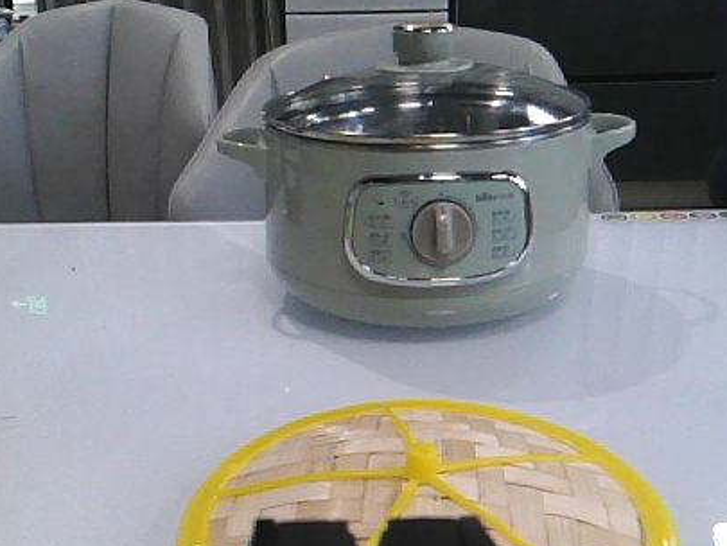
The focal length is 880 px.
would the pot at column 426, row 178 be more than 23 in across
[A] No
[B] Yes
A
